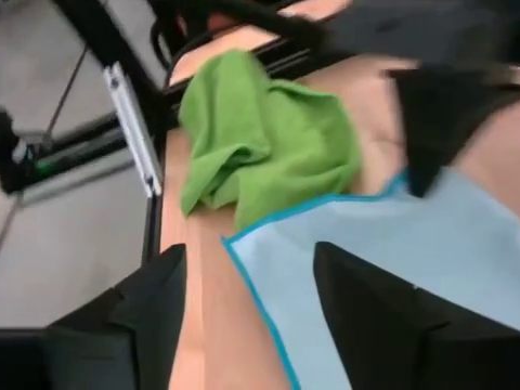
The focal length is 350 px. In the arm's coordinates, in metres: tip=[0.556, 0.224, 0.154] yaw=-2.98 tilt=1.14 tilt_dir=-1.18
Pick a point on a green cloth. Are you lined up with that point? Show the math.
Green cloth: pixel (275, 157)
Spot straight below the gripper: (345, 381)
Gap right in the image ≈ -0.012 m
Gap up in the image ≈ 0.172 m
Image right, in the arm's axes = (cos(yaw), sin(yaw)) = (cos(-2.98), sin(-2.98)) = (-0.987, -0.161)
Image up, in the arm's axes = (-sin(yaw), cos(yaw)) = (0.161, -0.987)
Move = gap right · image right + gap up · image up = -0.012 · (-0.987, -0.161) + 0.172 · (0.161, -0.987) = (0.040, -0.168) m
Goal = tip + move = (0.556, 0.224) + (0.040, -0.168) = (0.596, 0.056) m
Distance to move = √(0.040² + (-0.168)²) = 0.173 m
Lined up (within 0.02 m)? 0.173 ≥ 0.02, so no
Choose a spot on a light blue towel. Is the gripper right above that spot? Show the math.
Light blue towel: pixel (449, 239)
Spot straight below the gripper: (345, 381)
Gap right in the image ≈ 0.089 m
Gap up in the image ≈ 0.078 m
Image right, in the arm's axes = (cos(yaw), sin(yaw)) = (cos(-2.98), sin(-2.98)) = (-0.987, -0.161)
Image up, in the arm's axes = (-sin(yaw), cos(yaw)) = (0.161, -0.987)
Move = gap right · image right + gap up · image up = 0.089 · (-0.987, -0.161) + 0.078 · (0.161, -0.987) = (-0.075, -0.091) m
Goal = tip + move = (0.556, 0.224) + (-0.075, -0.091) = (0.481, 0.133) m
Distance to move = √((-0.075)² + (-0.091)²) = 0.118 m
Lined up (within 0.02 m)? 0.118 ≥ 0.02, so no
